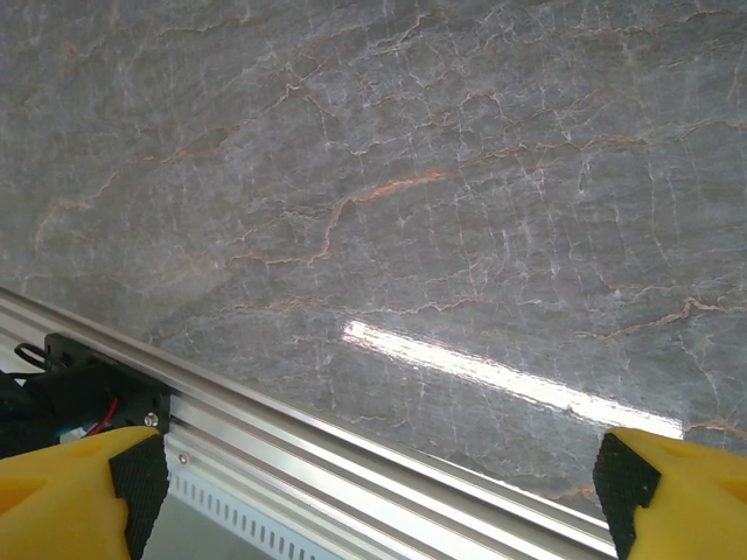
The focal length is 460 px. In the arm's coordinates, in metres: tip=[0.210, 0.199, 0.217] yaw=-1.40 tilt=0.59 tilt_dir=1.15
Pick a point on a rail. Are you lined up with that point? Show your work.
Rail: pixel (350, 454)
Where the gripper would land: (545, 293)
Offset right in the image ≈ -0.139 m
Offset up in the image ≈ -0.140 m
Image right, in the arm's axes = (cos(yaw), sin(yaw)) = (cos(-1.40), sin(-1.40)) = (0.170, -0.985)
Image up, in the arm's axes = (-sin(yaw), cos(yaw)) = (0.985, 0.170)
Move = offset right * image right + offset up * image up = -0.139 * (0.170, -0.985) + (-0.140) * (0.985, 0.170) = (-0.162, 0.113) m
New position = tip + move = (0.210, 0.199) + (-0.162, 0.113) = (0.048, 0.312) m
Length of the move = sqrt((-0.162)^2 + 0.113^2) = 0.198 m
Lined up (within 0.02 m)? 0.198 >= 0.02, so no
